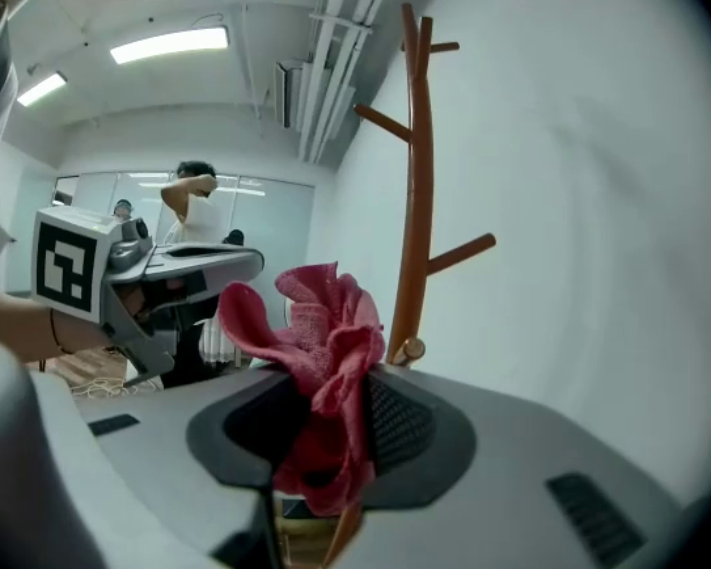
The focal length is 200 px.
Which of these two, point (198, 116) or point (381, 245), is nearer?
point (381, 245)

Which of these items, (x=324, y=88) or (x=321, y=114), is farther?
(x=321, y=114)

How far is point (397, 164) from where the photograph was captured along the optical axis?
899 millimetres

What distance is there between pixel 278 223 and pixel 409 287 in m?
2.265

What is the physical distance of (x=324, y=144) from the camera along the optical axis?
74.02 inches

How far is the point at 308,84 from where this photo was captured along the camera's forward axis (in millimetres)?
1125

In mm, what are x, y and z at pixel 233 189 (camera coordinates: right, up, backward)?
(-1423, 1107, -1907)

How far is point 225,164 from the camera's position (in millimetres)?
1813

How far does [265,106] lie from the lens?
1725 mm

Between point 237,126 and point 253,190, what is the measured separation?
36.48 inches

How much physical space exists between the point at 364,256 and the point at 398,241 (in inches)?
14.97

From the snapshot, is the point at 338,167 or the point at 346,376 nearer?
the point at 346,376

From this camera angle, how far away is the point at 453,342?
1.796ft

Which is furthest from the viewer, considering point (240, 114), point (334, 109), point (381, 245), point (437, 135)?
point (240, 114)

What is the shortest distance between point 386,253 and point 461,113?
0.659 metres

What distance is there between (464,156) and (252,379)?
72.3 cm

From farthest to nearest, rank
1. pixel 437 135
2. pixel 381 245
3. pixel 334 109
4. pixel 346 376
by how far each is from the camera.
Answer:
pixel 334 109, pixel 381 245, pixel 437 135, pixel 346 376

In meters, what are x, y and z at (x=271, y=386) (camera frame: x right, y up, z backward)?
(-0.036, -0.046, -0.079)

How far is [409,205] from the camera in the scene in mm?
219

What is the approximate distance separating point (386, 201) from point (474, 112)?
59.7cm

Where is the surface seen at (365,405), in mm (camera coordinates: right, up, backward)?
(7, -67, -103)

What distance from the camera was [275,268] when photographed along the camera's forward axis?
2183 millimetres

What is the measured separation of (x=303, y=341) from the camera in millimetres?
108
